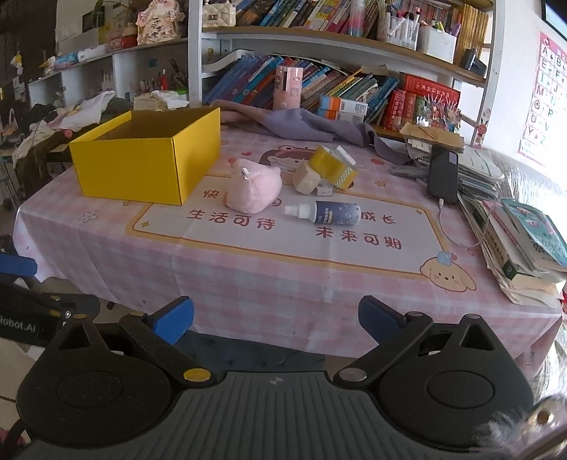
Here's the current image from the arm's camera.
Work out how far the beige block at (306, 176) is from the purple cloth at (304, 124). -> About 12.5 inches, straight-line.
Work out how far the open yellow cardboard box at (148, 159) is from the dark blue spray bottle at (326, 213). -> About 11.2 inches, straight-line.
Work out how far the yellow tape roll at (332, 166) is from the pink plush toy at (253, 188). -> About 6.4 inches, straight-line.
